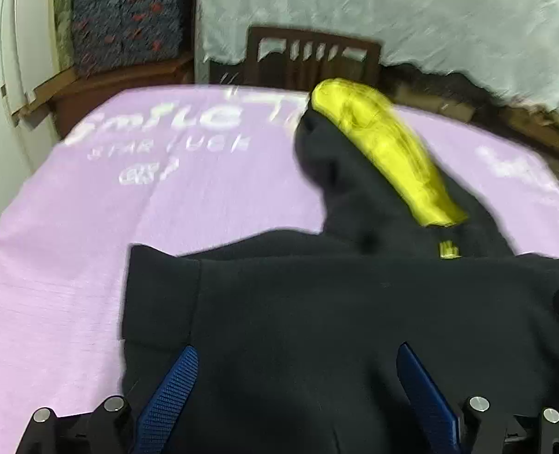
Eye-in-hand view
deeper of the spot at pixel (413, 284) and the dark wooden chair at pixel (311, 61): dark wooden chair at pixel (311, 61)
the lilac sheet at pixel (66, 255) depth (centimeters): 17.0
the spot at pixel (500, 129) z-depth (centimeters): 88.1
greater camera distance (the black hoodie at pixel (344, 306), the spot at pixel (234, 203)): spot at pixel (234, 203)
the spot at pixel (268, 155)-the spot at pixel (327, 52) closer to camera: spot at pixel (268, 155)
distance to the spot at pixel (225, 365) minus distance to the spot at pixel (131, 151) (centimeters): -15.9
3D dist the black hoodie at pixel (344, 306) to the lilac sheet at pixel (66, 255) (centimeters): 19.8
